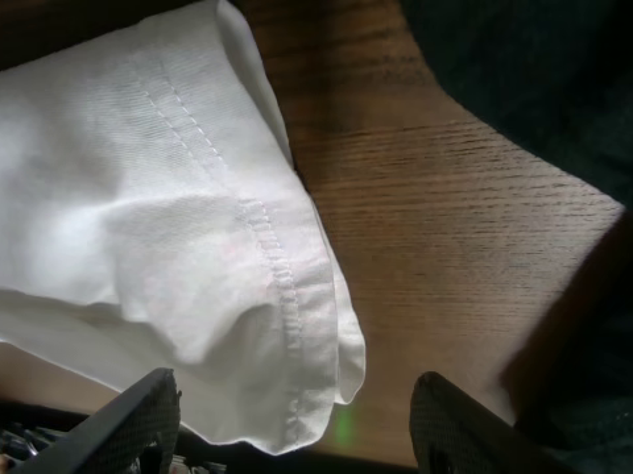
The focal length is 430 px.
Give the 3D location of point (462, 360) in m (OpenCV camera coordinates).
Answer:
(0.060, 0.051, 0.179)

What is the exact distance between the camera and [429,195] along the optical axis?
11.5 centimetres

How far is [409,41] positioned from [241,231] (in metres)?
0.07

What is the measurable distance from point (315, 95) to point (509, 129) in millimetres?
42

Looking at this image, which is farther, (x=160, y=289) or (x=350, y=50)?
(x=160, y=289)

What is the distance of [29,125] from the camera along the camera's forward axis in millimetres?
106

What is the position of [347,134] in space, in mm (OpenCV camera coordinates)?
(7, -25, 106)

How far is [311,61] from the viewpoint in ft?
0.30

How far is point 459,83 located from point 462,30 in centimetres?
1.0

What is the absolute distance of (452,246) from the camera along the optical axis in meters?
0.13

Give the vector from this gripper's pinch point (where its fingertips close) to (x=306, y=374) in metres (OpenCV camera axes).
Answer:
(0.002, 0.015, 0.059)

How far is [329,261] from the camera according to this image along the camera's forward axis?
0.13 metres

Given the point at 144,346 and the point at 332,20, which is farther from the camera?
the point at 144,346

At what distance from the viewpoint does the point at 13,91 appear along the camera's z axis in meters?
0.10

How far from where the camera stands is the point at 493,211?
0.12 metres

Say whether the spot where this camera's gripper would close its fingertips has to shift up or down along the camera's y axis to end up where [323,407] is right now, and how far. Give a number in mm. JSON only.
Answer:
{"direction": "down", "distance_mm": 29}

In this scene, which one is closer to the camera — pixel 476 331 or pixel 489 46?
pixel 489 46

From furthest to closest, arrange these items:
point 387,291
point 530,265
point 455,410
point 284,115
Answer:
point 387,291 → point 530,265 → point 284,115 → point 455,410

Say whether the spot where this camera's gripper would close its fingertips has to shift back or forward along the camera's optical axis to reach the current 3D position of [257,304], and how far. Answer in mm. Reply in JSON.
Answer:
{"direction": "forward", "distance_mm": 50}

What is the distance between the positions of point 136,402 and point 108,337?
117 millimetres

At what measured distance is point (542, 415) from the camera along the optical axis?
0.530ft

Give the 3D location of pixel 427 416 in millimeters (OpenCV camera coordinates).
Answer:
(22, 36, 86)

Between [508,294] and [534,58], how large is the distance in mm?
84

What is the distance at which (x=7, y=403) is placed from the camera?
1.618ft

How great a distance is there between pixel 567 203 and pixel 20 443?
0.64 metres

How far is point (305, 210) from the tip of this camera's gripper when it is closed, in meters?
0.05

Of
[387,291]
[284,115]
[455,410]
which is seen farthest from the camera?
[387,291]
